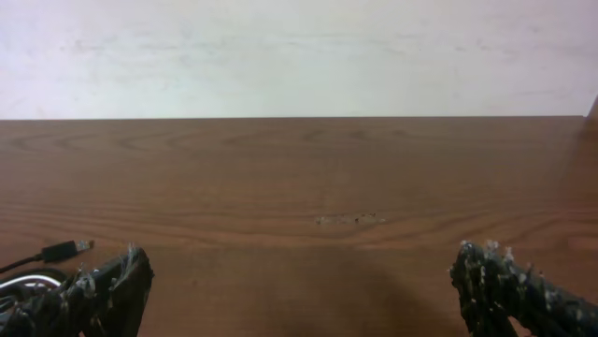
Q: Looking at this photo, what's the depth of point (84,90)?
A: About 23.8 inches.
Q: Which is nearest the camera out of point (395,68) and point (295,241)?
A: Point (295,241).
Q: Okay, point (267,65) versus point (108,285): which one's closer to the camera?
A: Point (108,285).
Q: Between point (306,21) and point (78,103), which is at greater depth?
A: Point (78,103).
